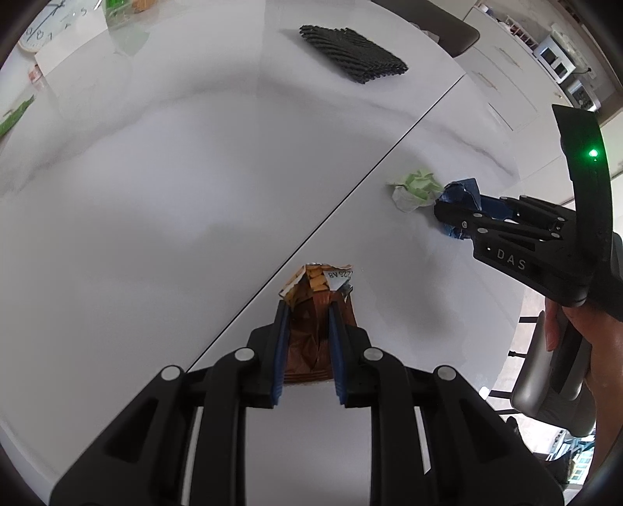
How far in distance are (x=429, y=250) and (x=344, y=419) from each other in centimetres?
14.5

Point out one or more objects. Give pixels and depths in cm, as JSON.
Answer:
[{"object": "white marble table", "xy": [155, 233], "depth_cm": 14.1}, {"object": "brown snack wrapper", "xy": [311, 280], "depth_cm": 11.1}]

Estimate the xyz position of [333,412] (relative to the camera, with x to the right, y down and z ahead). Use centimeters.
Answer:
(1.8, 10.8, 13.6)

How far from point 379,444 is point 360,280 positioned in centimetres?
12.2

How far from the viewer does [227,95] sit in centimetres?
17.8

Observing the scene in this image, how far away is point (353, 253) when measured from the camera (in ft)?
0.540

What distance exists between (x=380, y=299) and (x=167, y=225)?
15.6cm

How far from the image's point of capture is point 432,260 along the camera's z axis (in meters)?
0.177

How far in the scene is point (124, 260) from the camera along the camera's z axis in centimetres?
13.2

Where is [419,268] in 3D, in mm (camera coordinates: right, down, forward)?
(87, 12, 173)

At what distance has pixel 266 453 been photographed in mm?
121

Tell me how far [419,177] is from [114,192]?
24.2cm

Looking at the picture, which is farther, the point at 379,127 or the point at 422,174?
the point at 379,127

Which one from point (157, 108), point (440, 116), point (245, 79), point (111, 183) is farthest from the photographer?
point (440, 116)

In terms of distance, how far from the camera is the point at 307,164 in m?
0.174

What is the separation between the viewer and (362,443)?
13.4 cm

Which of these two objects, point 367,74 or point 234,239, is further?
point 367,74

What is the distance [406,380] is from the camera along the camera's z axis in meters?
0.065
